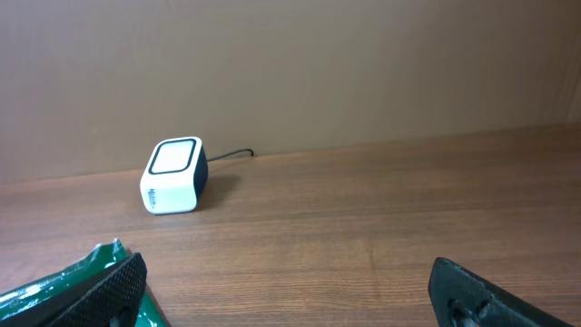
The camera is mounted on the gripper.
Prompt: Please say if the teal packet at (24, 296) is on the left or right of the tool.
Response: Left

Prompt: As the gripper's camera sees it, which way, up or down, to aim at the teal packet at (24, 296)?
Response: Down

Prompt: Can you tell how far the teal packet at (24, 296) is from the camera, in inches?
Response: 13.1 inches

